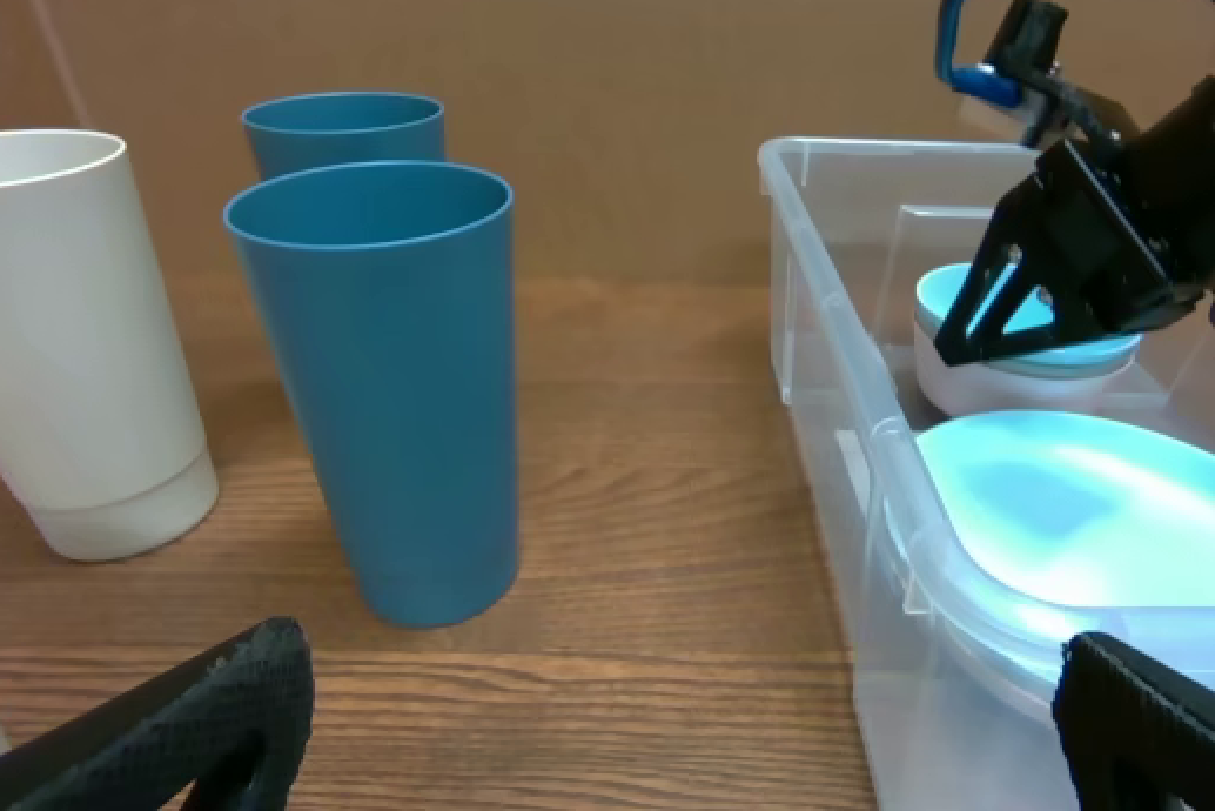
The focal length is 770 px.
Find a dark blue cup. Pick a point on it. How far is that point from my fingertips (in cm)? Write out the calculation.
Where the fingertips would meet: pixel (684, 660), depth ≈ 9.5 cm
Dark blue cup: pixel (424, 492), depth ≈ 26.6 cm
Ahead = object depth - fingertip depth = 26.6 - 9.5 = 17.1 cm
Right of the fingertips ≈ -9.3 cm
Down from the fingertips ≈ 0.2 cm
Distance = sqrt(ahead^2 + right^2 + down^2) = sqrt(17.1^2 + (-9.3)^2 + 0.2^2) = 19.5 cm
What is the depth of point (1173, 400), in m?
0.464
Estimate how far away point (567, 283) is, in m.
0.602
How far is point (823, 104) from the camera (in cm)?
54.4
